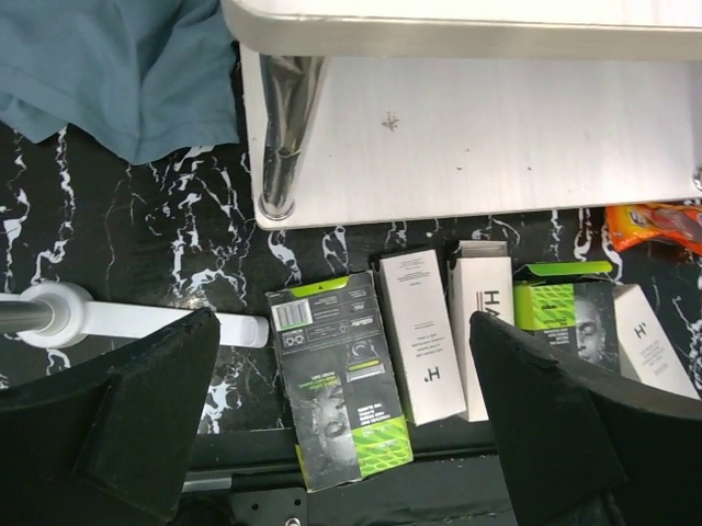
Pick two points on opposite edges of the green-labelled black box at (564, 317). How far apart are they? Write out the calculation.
Real span ≈ 10.4 cm
Endpoints: (516, 319), (615, 316)
Apparent span = √((615 − 516)² + (319 − 316)²) = 99 px
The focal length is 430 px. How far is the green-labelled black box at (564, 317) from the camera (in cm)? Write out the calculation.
Distance from the camera = focal length × real span / apparent span = 430 × 10.4 / 99 = 45.2 cm
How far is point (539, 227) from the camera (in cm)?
49.0
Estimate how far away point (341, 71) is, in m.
0.390
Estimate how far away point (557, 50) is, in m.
0.117
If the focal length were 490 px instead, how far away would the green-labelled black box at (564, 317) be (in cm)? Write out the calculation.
Distance from the camera = focal length × real span / apparent span = 490 × 10.4 / 99 = 51.5 cm
